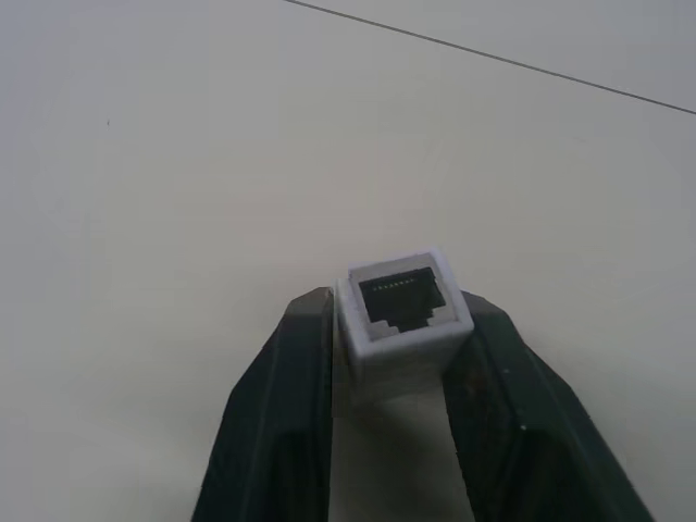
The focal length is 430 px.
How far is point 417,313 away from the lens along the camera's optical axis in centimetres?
7.7

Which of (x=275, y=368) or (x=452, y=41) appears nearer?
(x=275, y=368)

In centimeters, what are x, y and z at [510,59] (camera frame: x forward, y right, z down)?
(16.5, 6.3, -7.9)

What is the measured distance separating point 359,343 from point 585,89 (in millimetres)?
147

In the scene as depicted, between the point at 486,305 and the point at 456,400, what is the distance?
19 mm

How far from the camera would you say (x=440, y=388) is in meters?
0.090

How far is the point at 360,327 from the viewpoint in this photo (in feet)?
0.241

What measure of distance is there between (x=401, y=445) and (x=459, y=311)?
0.097 feet

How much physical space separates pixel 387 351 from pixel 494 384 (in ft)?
0.058

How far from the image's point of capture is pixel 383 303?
0.078 m

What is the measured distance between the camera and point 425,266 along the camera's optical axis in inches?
3.03

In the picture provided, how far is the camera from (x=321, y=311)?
0.257 feet

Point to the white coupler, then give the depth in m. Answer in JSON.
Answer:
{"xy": [401, 308], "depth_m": 0.077}

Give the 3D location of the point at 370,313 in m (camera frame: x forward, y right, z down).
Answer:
(0.079, 0.004, 0.009)

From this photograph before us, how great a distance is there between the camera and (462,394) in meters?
0.076

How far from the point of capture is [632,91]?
16.1 centimetres

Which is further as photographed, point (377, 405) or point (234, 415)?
point (377, 405)
